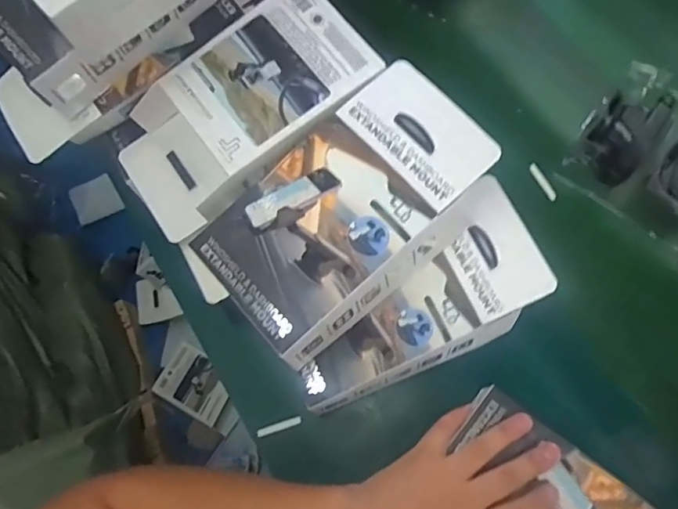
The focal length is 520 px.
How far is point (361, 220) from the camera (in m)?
0.426
